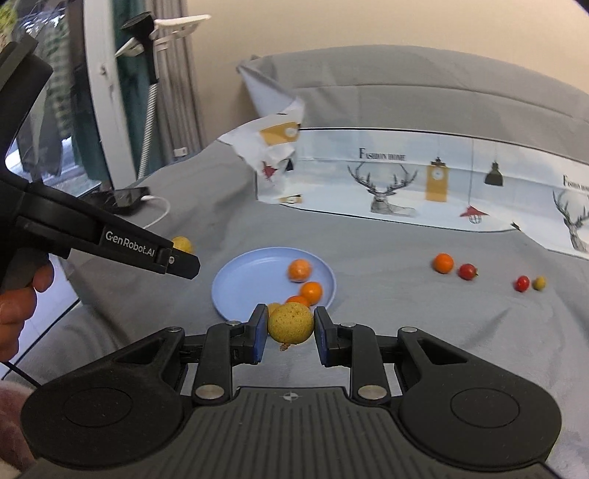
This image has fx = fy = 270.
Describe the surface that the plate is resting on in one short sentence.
The plate is on a surface covered with a grey cloth.
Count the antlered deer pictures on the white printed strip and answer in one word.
Two
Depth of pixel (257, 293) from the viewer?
17.0 inches from the camera.
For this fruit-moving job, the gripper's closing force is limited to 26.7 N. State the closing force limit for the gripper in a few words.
26.7 N
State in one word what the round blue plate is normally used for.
Serving
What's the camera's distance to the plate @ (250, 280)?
I'd say 18.0 inches.
